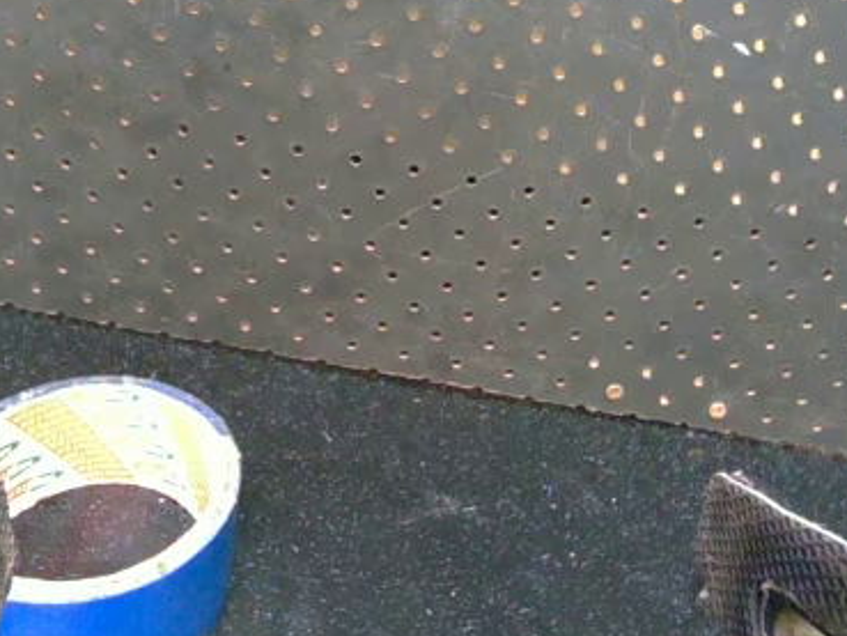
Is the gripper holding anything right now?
No, it doesn't appear to be
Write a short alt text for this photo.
Blue tape roll beside a perforated panel
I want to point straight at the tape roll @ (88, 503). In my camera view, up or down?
down
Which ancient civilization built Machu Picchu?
The Inca
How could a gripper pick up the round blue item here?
Pinch its rim, one finger inside
